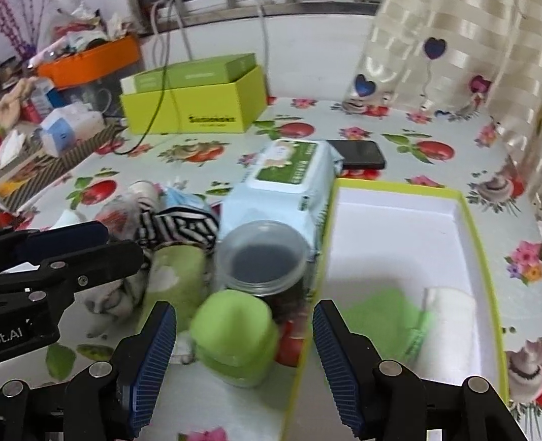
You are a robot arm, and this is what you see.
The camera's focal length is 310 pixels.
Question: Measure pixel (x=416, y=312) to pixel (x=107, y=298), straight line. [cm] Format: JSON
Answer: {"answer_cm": 26.1}

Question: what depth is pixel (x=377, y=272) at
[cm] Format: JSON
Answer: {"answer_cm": 28.2}

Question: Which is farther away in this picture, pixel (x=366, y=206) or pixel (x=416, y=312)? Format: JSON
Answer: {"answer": "pixel (x=366, y=206)"}

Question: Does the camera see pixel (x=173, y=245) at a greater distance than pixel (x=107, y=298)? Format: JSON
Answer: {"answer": true}

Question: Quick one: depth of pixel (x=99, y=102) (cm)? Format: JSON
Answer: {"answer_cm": 67.3}

